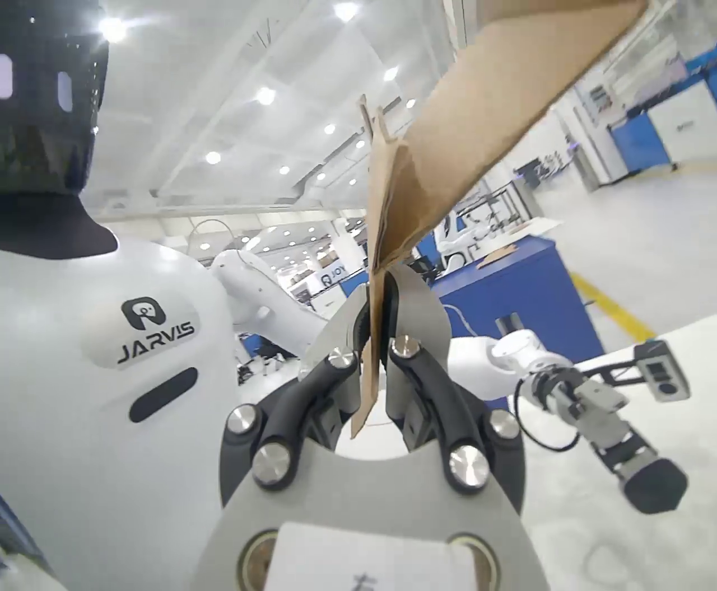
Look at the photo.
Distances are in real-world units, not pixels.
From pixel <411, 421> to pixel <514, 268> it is 1320 millimeters.
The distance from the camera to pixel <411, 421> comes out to 82 millimeters.
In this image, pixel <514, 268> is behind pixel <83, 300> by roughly 1036 millimeters.
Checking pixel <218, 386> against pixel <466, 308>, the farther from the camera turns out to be pixel <466, 308>.
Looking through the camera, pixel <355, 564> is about 43 millimeters away.
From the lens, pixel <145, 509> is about 201 millimeters away.
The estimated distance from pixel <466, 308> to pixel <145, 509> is 1299 millimeters.
